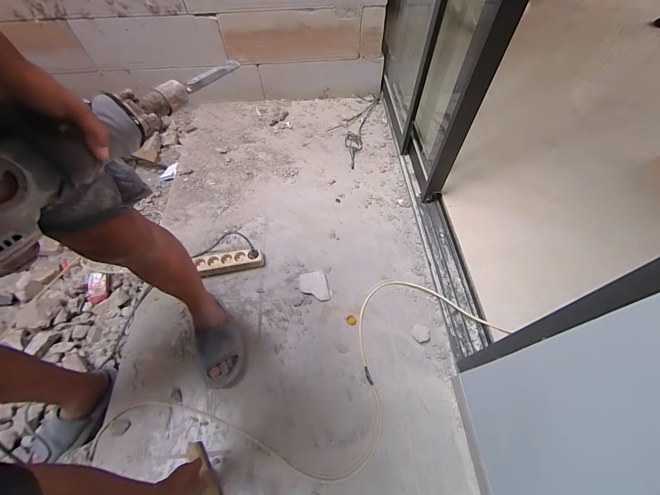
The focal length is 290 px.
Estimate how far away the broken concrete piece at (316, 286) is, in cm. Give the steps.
Edge pixels: (298, 286), (328, 286)
Real size ~ 9.5 cm
Size in the image = 328 - 298 = 30 px
Distance = focal length * real size / size in the image = 290 * 9.5 / 30 = 91.8 cm
